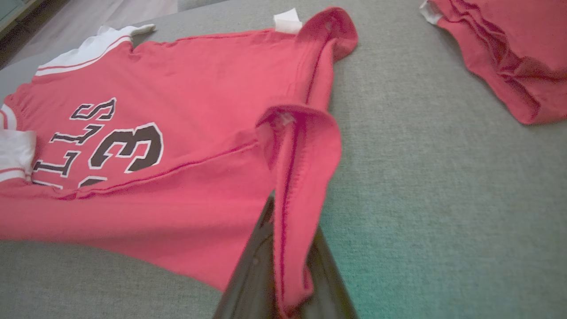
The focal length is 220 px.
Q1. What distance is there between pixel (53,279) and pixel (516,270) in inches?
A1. 11.9 inches

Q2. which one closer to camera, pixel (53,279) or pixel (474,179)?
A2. pixel (474,179)

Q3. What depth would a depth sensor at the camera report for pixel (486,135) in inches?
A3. 5.6 inches

